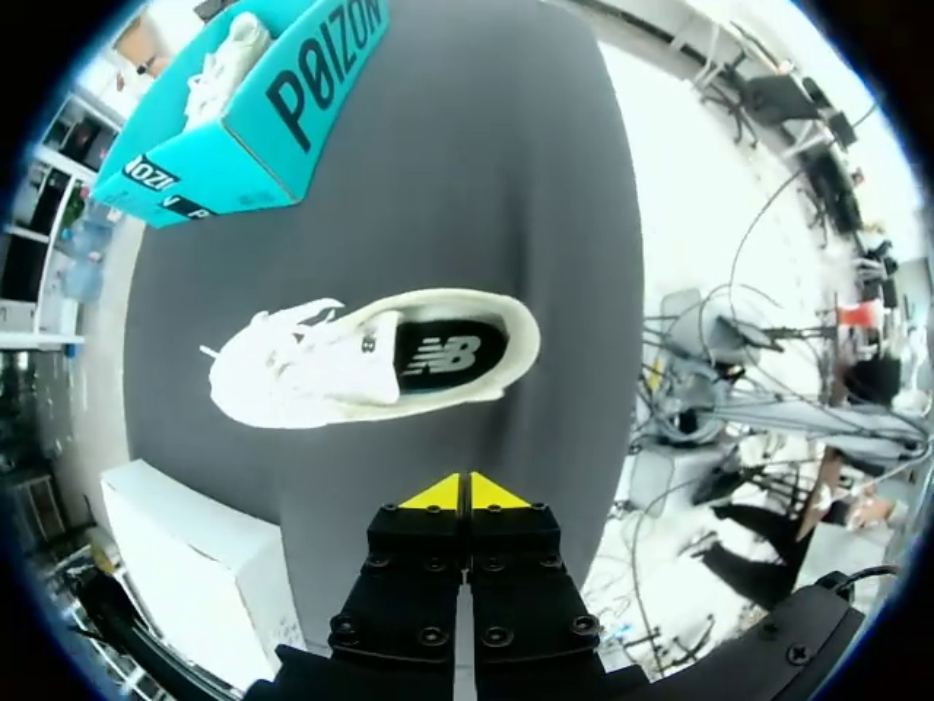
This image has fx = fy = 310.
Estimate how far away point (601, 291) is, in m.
0.291
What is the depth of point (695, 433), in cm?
83.1
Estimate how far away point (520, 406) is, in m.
0.284
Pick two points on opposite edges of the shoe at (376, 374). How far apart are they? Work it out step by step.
True size ≈ 7.2 cm
Endpoints: (368, 303), (382, 419)
Size in pixels = sqrt((382 - 368)^2 + (419 - 303)^2) = 117 px
